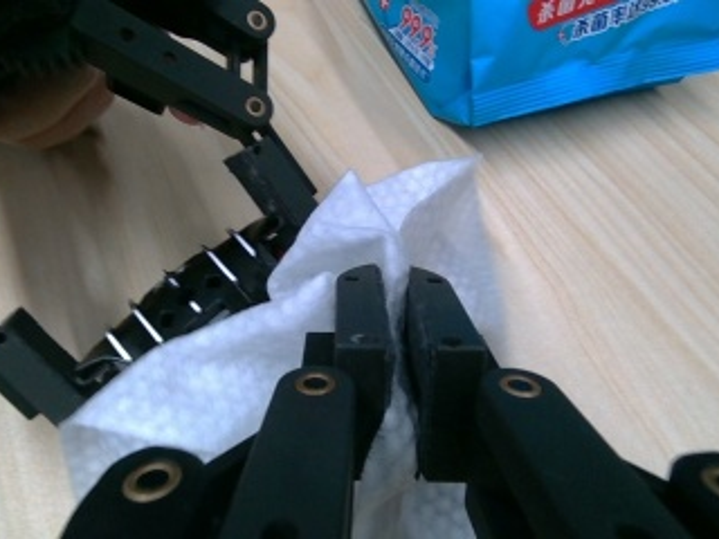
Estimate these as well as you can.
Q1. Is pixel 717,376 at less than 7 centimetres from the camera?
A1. No.

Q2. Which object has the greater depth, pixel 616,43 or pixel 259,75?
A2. Pixel 616,43.

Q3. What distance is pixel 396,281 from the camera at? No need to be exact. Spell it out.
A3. Nine centimetres.

